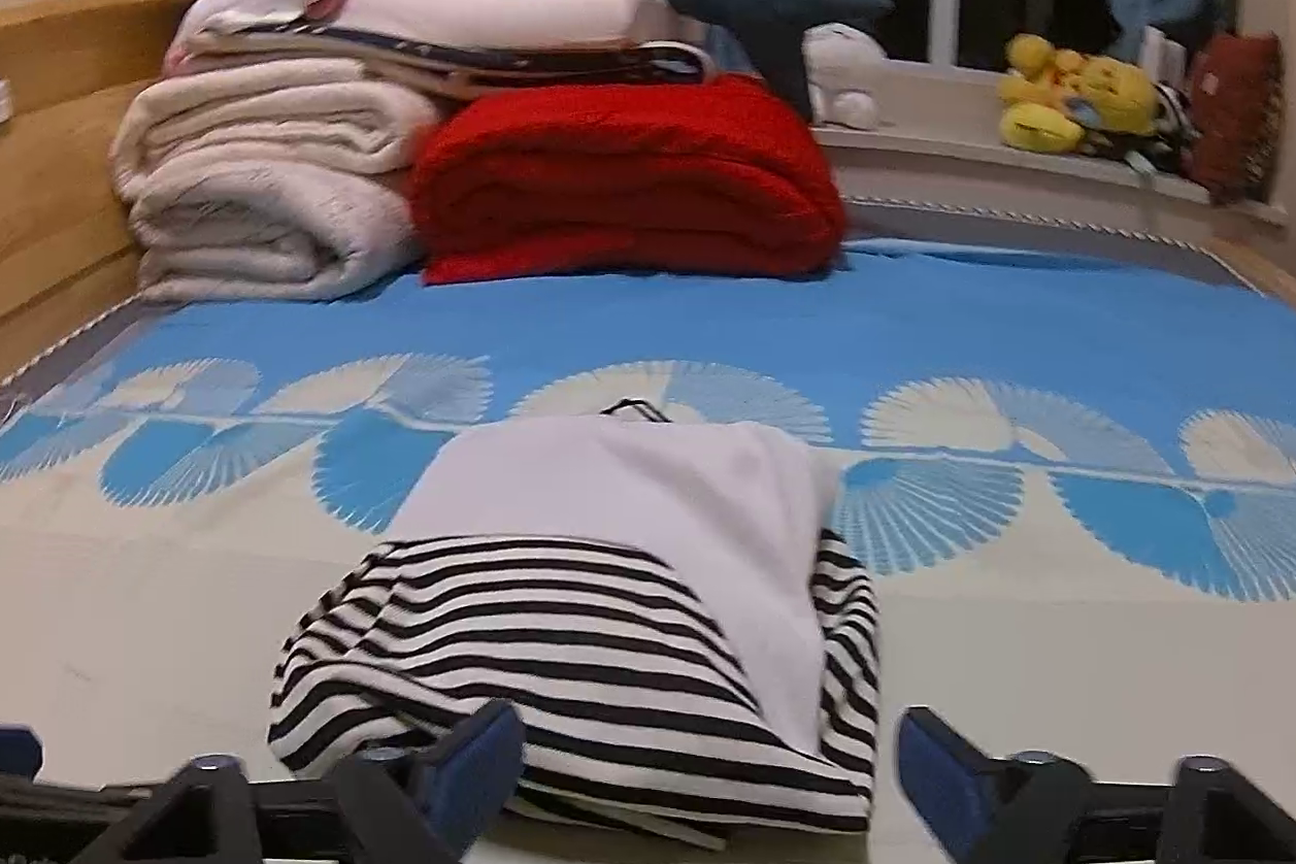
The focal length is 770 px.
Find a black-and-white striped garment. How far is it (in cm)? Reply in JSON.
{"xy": [623, 678], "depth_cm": 29.8}
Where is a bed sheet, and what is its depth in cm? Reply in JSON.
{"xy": [1138, 516], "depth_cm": 51.8}
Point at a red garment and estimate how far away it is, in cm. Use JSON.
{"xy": [542, 180], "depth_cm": 89.1}
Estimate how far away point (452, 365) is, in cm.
75.2
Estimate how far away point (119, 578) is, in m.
0.465
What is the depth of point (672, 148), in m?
0.857
